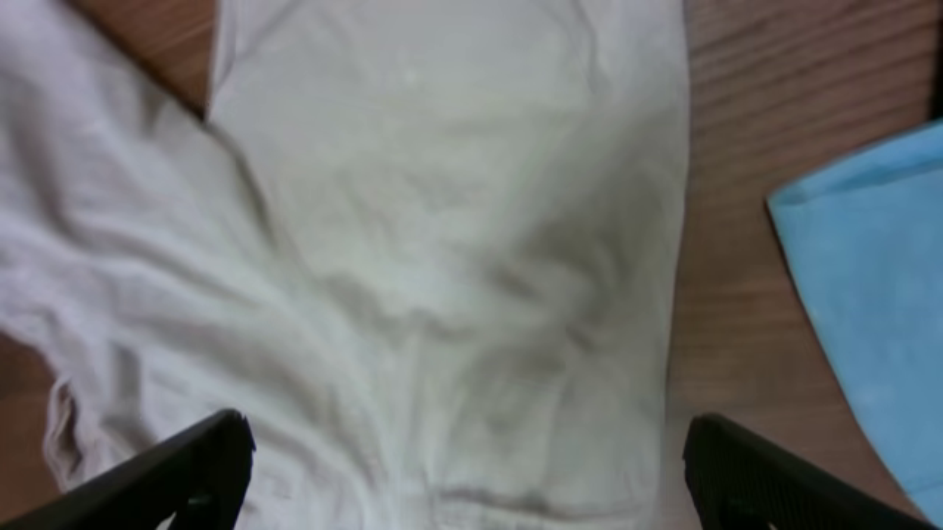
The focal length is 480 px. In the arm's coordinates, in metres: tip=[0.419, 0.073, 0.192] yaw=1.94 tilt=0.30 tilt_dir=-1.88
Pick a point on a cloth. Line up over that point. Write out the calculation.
Cloth: pixel (361, 262)
Going straight down, the gripper lands at: (547, 247)
Gap right in the image ≈ -0.117 m
Gap up in the image ≈ -0.017 m
Image right, in the arm's axes = (cos(yaw), sin(yaw)) = (cos(1.94), sin(1.94)) = (-0.361, 0.933)
Image up, in the arm's axes = (-sin(yaw), cos(yaw)) = (-0.933, -0.361)
Move = gap right · image right + gap up · image up = -0.117 · (-0.361, 0.933) + (-0.017) · (-0.933, -0.361) = (0.058, -0.103) m
Target = tip + move = (0.419, 0.073) + (0.058, -0.103) = (0.477, -0.030) m
Length of the move = √(0.058² + (-0.103)²) = 0.118 m
Lined up before moving (within 0.02 m)? 0.118 ≥ 0.02, so no
